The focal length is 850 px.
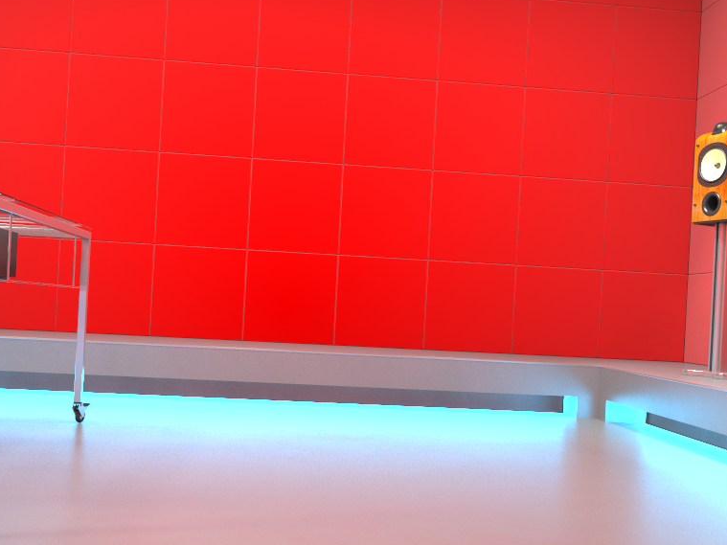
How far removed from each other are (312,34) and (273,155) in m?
0.71

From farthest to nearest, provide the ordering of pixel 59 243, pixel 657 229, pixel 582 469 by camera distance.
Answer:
pixel 657 229, pixel 59 243, pixel 582 469

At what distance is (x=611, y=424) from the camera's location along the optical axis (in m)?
3.76

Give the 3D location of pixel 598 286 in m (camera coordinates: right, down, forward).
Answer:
(1.33, 0.08, 4.81)

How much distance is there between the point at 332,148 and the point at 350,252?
1.89 feet

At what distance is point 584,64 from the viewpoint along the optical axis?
4852mm

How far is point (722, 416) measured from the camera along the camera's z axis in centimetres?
283

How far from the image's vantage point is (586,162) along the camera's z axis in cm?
483

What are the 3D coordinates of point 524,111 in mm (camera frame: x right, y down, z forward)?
(902, -901, 4814)

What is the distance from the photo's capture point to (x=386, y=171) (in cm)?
473

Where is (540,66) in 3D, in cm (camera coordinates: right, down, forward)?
(99, -115, 483)

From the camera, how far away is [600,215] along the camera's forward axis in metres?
4.83

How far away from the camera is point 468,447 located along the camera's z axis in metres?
2.88

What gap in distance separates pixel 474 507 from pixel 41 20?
12.4 ft

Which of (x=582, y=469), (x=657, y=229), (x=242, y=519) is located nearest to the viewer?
(x=242, y=519)

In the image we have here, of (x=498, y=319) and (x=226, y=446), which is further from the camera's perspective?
(x=498, y=319)

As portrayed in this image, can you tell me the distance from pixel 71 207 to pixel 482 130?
7.50ft

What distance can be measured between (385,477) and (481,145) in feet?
9.39

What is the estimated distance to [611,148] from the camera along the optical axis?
191 inches

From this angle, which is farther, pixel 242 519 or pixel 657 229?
pixel 657 229

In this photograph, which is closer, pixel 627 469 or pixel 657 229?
pixel 627 469

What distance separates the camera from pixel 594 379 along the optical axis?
397 centimetres

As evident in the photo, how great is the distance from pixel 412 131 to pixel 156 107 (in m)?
1.40
